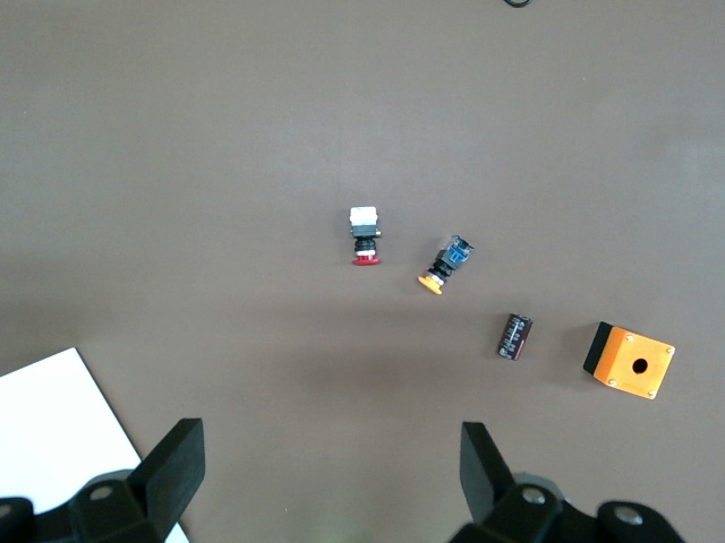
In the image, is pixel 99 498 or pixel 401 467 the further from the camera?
pixel 401 467

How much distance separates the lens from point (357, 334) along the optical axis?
2.094ft

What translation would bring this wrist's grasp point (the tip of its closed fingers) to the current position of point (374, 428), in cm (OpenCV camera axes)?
(2.4, 17.3, 49.4)

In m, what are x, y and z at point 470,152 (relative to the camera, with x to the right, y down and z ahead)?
(0.146, -0.168, 0.605)

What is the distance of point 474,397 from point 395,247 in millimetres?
254

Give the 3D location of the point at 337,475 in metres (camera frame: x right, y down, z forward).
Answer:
(-0.043, 0.310, 0.667)

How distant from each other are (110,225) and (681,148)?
0.808 metres

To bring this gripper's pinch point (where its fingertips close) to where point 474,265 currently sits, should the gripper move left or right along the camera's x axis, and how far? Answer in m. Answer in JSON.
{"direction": "right", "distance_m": 0.166}

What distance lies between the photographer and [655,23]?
58.3cm

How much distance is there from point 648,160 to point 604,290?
191mm

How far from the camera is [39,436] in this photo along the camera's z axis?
51.3 centimetres

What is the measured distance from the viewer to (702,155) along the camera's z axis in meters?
0.606

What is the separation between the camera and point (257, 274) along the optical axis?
626 mm

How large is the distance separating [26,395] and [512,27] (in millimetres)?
774

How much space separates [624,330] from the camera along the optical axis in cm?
58.2

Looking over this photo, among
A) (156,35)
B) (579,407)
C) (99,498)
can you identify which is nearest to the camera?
(99,498)

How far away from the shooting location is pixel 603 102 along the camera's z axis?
23.46 inches

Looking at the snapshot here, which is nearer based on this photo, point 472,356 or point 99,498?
point 99,498

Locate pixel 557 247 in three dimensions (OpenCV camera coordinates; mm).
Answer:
(274, -37, 622)

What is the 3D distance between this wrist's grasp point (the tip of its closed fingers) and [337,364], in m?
0.487

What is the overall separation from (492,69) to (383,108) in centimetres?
15.6

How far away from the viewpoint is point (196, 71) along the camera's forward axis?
0.589m

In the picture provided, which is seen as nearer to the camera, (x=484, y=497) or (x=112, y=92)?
(x=484, y=497)

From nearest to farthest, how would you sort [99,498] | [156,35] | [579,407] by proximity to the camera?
1. [99,498]
2. [156,35]
3. [579,407]

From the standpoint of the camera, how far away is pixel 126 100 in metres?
0.594

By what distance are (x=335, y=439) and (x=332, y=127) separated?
0.455 meters

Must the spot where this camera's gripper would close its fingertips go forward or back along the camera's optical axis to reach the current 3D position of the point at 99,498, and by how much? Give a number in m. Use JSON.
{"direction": "back", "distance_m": 0.059}
